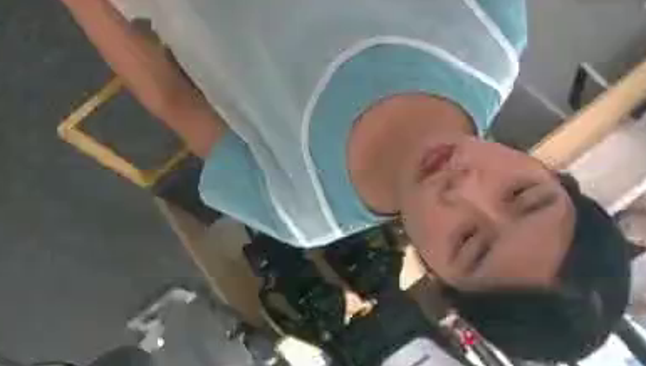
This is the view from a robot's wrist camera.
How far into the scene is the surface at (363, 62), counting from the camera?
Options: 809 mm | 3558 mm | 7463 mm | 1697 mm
809 mm
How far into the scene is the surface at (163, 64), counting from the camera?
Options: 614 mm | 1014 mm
1014 mm
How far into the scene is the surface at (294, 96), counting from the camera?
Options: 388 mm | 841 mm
841 mm
